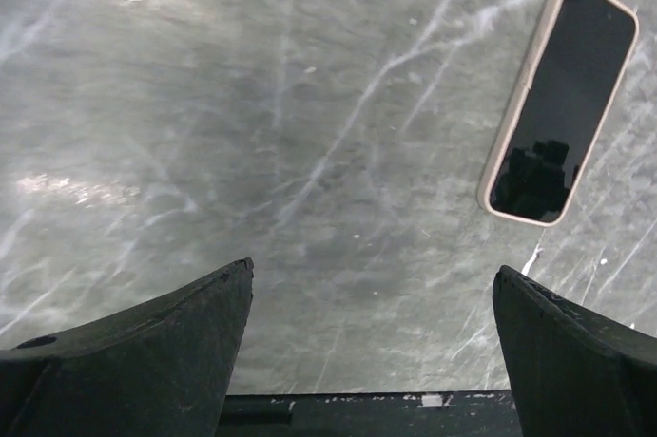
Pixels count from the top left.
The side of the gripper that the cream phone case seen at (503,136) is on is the right.
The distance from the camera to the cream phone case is 26.0 centimeters.
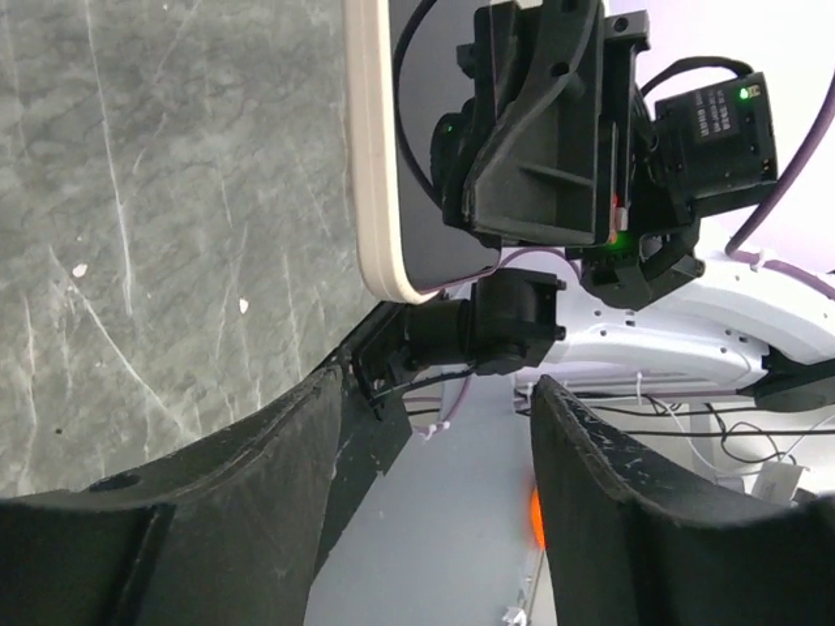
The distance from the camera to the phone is 15.1 centimeters.
